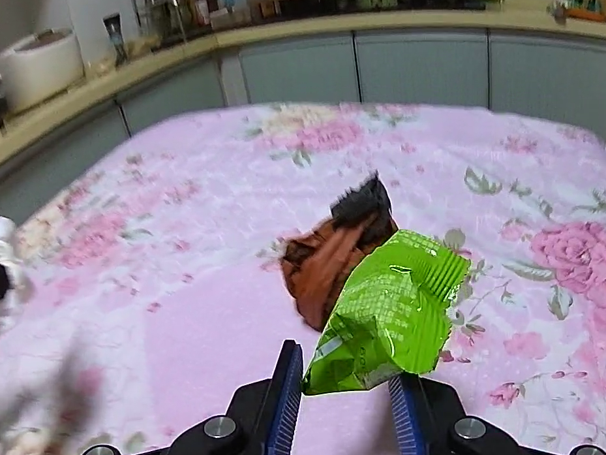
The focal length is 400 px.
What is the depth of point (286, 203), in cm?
33.4
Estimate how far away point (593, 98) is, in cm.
87.4
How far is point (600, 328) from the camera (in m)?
0.184
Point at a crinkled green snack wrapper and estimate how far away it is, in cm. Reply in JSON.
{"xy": [387, 326], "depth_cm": 11.4}
